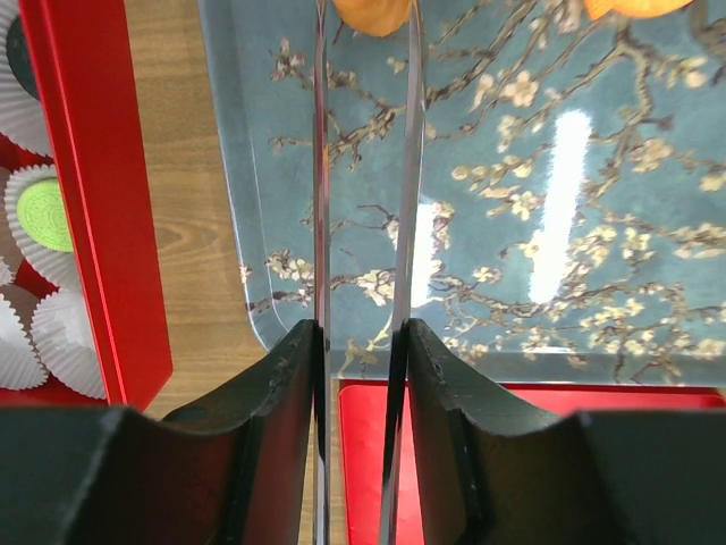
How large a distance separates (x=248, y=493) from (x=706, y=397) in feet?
1.06

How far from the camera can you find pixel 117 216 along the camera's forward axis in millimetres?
231

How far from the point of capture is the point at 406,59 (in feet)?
0.70

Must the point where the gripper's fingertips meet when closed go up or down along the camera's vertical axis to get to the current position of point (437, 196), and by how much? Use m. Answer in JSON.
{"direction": "up", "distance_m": 0.060}

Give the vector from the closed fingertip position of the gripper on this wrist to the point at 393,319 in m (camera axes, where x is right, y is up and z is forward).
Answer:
(0.018, -0.009, 0.122)

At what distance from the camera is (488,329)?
10.75 inches

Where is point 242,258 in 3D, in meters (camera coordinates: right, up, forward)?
(-0.071, 0.010, 0.251)

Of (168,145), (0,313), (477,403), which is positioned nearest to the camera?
(477,403)

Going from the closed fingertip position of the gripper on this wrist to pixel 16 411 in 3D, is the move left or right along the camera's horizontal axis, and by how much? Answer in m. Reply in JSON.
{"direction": "left", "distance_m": 0.026}

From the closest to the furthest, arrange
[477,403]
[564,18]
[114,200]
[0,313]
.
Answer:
[477,403] < [564,18] < [114,200] < [0,313]

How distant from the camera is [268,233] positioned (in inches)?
10.21

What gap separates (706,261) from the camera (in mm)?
243

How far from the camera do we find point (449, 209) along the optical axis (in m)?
0.24

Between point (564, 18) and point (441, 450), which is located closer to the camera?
point (441, 450)

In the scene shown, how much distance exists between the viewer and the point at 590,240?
24.3 centimetres

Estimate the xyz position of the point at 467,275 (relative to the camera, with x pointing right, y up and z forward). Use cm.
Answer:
(5.9, 0.0, 25.9)

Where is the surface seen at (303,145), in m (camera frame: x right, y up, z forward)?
(-0.034, 0.069, 0.237)

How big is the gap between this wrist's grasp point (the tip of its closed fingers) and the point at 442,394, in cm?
6.7

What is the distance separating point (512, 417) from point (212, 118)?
0.746 feet

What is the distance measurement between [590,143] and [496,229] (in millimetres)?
63

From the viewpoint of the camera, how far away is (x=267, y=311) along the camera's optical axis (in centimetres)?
27.6

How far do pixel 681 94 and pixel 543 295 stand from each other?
0.12 meters

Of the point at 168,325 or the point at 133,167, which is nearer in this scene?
the point at 133,167

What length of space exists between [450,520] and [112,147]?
23.1cm

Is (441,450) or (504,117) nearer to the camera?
(441,450)

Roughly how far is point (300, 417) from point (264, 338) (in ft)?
0.56

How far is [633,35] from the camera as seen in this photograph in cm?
20.1
